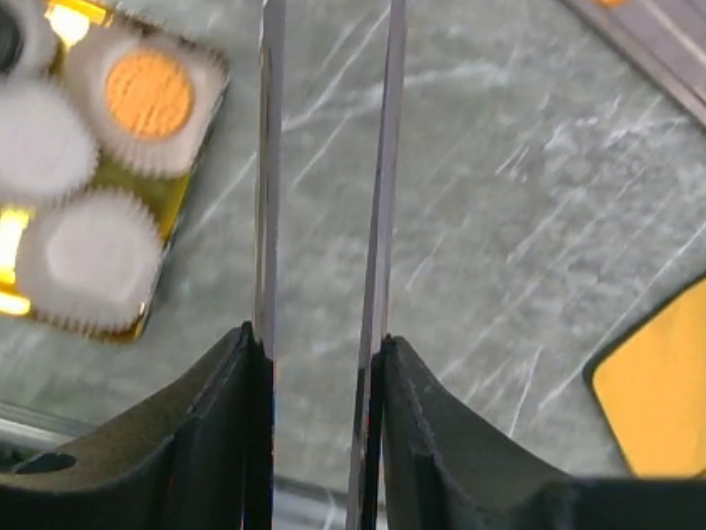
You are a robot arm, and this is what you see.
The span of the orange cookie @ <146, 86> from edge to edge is 1.9 inches.
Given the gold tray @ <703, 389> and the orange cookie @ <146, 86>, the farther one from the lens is the gold tray.
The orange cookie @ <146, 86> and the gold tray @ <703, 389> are 19.1 inches apart.
